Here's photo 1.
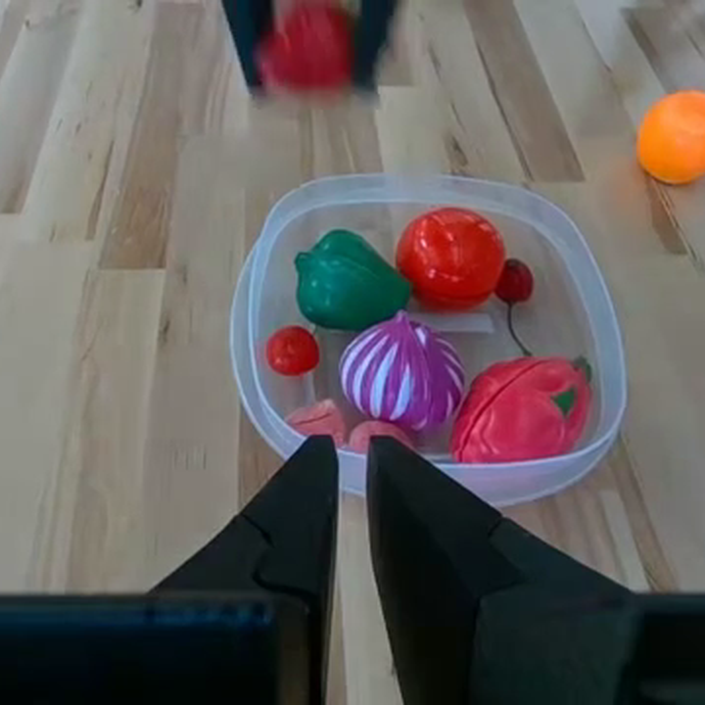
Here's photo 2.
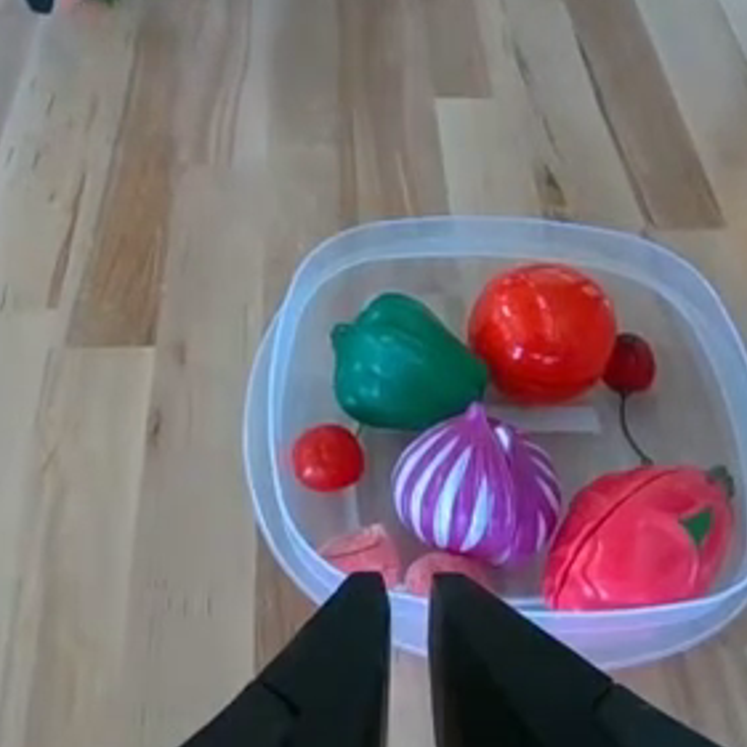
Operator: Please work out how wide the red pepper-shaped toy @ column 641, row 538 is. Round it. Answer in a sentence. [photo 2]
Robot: The span of the red pepper-shaped toy @ column 641, row 538 from edge to edge is 5 cm.
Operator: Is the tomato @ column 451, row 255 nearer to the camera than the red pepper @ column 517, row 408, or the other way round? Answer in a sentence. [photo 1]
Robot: Between the red pepper @ column 517, row 408 and the tomato @ column 451, row 255, the one that comes first in depth is the red pepper.
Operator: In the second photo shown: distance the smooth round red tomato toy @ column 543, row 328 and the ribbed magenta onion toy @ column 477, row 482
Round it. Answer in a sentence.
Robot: The Euclidean distance from the smooth round red tomato toy @ column 543, row 328 to the ribbed magenta onion toy @ column 477, row 482 measures 7 cm.
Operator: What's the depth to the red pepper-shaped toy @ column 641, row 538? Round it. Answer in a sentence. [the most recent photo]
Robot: The estimated depth of the red pepper-shaped toy @ column 641, row 538 from the camera is 27 cm.
